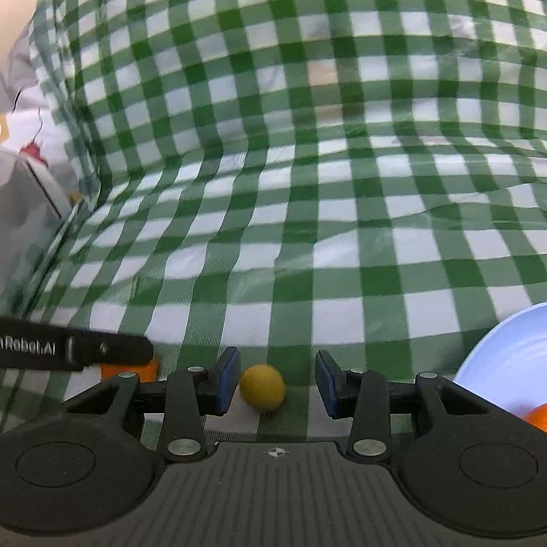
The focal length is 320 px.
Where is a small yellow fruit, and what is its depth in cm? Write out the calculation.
Location: (262, 386)
Edges: (247, 403), (278, 371)
Span in pixels = √((278 - 247)² + (403 - 371)²) = 45 px
True span ≈ 2.4 cm
Depth = focal length · true span / span in pixels = 320 · 2.4 / 45 = 17.1 cm
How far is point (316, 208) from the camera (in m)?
0.271
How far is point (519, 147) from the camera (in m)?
0.268
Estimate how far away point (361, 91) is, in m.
0.311
